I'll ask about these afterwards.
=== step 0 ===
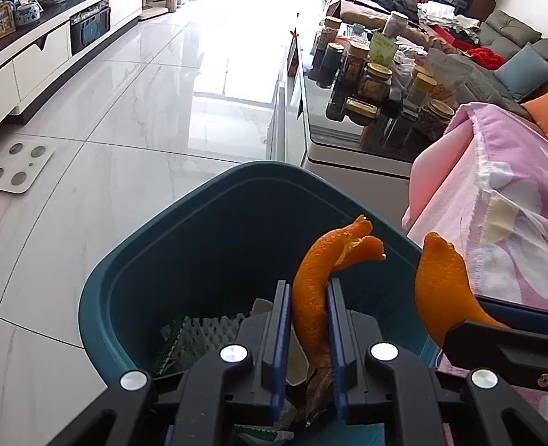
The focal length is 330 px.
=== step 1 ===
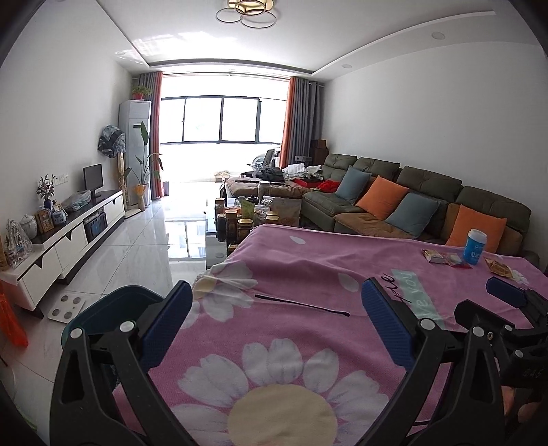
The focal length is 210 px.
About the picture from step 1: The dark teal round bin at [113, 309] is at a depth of 24.8 cm.
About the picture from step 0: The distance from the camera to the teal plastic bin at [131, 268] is 17.9 cm.
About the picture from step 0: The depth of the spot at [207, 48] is 193.9 cm.
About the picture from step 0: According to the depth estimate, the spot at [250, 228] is 25.5 cm from the camera.
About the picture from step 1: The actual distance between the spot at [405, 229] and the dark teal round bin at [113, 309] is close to 174.0 cm.
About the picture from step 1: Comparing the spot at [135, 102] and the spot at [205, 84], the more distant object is the spot at [205, 84].
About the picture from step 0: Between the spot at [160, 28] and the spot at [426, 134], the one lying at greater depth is the spot at [160, 28].
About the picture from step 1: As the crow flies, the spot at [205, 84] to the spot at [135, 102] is 154.1 cm.
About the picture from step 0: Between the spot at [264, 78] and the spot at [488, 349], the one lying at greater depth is the spot at [264, 78].
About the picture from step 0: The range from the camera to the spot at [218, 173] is 118.9 cm.
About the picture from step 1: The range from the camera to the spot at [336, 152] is 327.1 cm.
